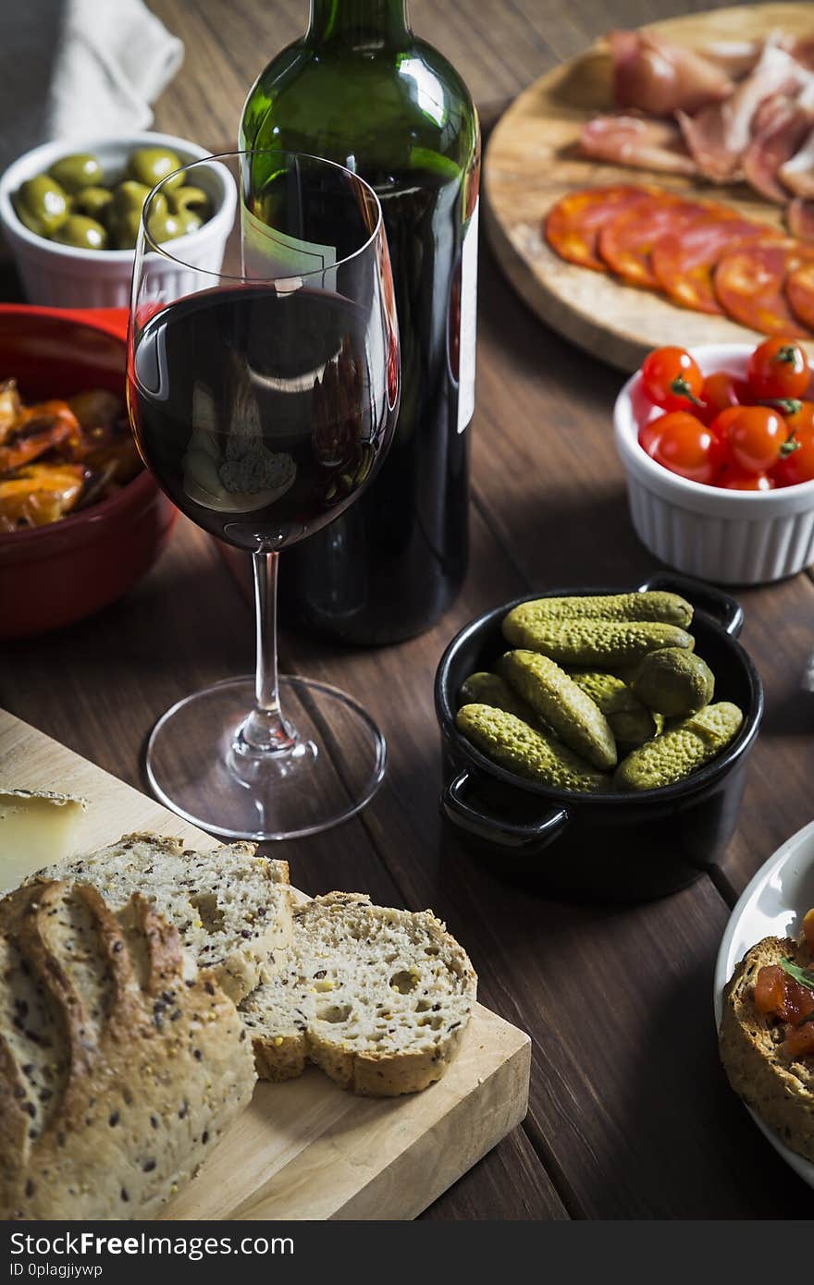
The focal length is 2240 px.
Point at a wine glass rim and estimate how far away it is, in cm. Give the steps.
Location: (243, 153)
Opposite edges: (143, 214), (379, 207)
Apparent span = sqrt((379 - 143)**2 + (214 - 207)**2) = 236 px
Real span ~ 6.7 cm
Depth = focal length * real span / apparent span = 2240 * 6.7 / 236 = 63.6 cm
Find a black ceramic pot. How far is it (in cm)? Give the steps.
Location: (602, 823)
Opposite edges: (450, 823), (758, 725)
Apparent span = sqrt((758 - 450)**2 + (823 - 725)**2) = 323 px
Real span ~ 10.0 cm
Depth = focal length * real span / apparent span = 2240 * 10.0 / 323 = 69.3 cm
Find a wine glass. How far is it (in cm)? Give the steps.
Location: (261, 454)
Opposite edges: (266, 151), (266, 834)
Apparent span = 834 - 151 = 683 px
Real span ~ 20.2 cm
Depth = focal length * real span / apparent span = 2240 * 20.2 / 683 = 66.2 cm
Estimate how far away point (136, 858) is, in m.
0.674
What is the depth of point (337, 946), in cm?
67.0
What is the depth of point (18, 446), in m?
0.828
